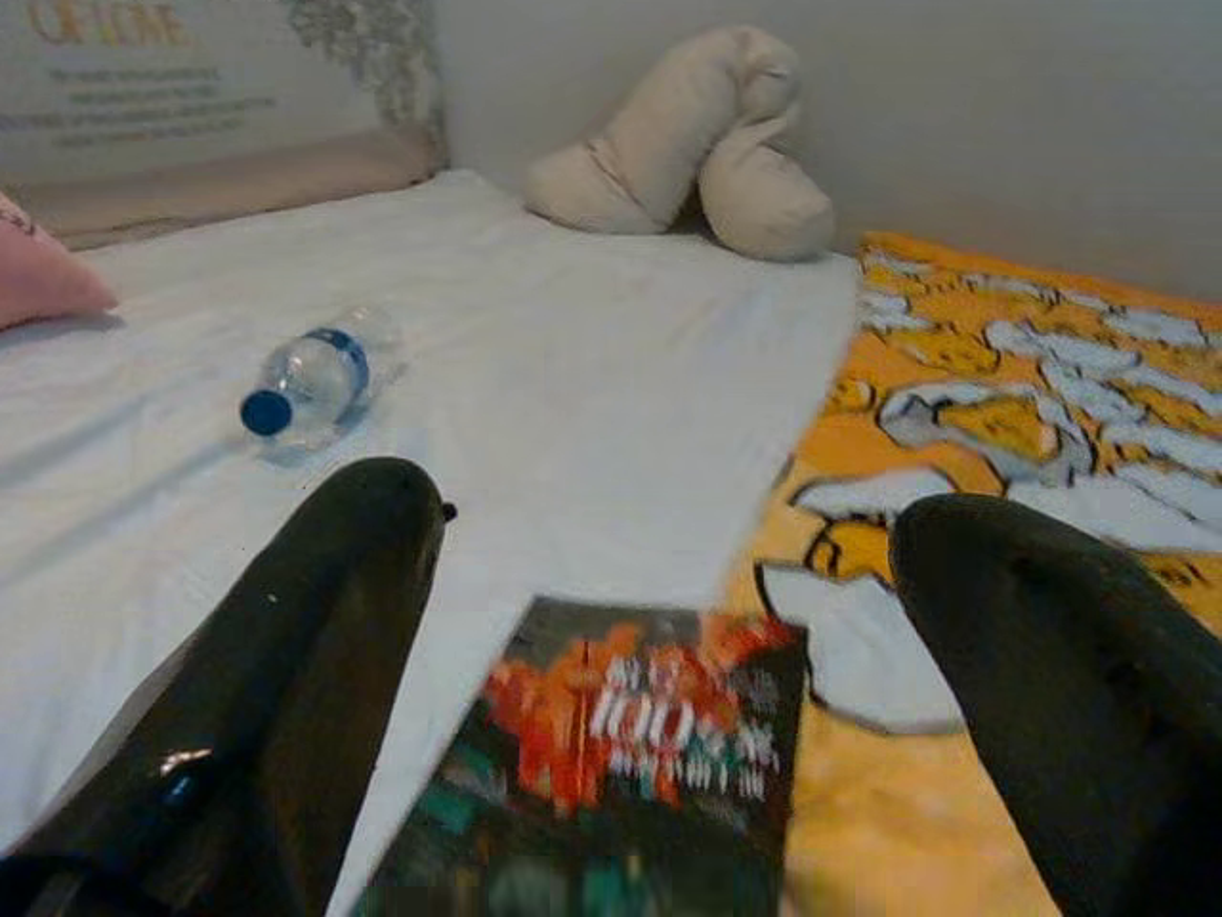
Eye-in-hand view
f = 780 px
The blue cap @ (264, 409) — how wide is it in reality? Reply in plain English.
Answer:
The width of the blue cap @ (264, 409) is 2.8 centimeters.
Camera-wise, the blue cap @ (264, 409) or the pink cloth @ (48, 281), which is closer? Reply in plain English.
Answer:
Between the pink cloth @ (48, 281) and the blue cap @ (264, 409), the nearer to the camera turns out to be the blue cap.
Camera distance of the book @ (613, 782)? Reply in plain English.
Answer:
From the lens, the book @ (613, 782) is about 30.5 centimeters away.
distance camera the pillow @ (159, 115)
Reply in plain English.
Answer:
The estimated depth of the pillow @ (159, 115) from the camera is 90.7 centimeters.
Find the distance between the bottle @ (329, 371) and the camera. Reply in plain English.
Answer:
Along the camera's viewing axis, the bottle @ (329, 371) is 52.7 centimeters out.
